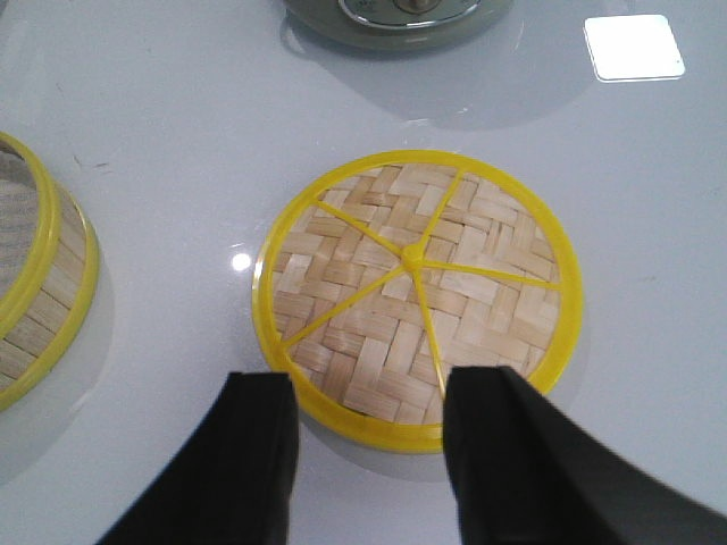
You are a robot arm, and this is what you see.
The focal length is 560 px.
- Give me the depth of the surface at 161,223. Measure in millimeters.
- 436 mm.
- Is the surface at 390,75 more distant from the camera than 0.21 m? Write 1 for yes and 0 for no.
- 1
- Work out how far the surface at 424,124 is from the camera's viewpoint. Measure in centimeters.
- 47.1 cm.
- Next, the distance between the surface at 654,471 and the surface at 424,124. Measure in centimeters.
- 30.1 cm.
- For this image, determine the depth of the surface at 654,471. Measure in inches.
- 13.0 in.
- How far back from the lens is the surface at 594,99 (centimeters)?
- 47.2 cm.
